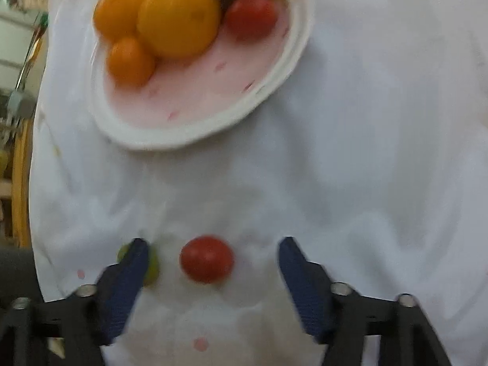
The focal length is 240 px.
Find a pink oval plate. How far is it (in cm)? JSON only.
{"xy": [296, 47], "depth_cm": 11.8}
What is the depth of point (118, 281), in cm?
8.5
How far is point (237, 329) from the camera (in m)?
0.132
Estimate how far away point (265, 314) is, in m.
0.127
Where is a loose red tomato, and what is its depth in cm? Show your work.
Location: (207, 259)
Edges: (179, 259), (234, 259)
Size in the image = 234 - 179 = 55 px
Physical size ≈ 3.3 cm
Depth = focal length * physical size / size in the image = 240 * 3.3 / 55 = 14.4 cm
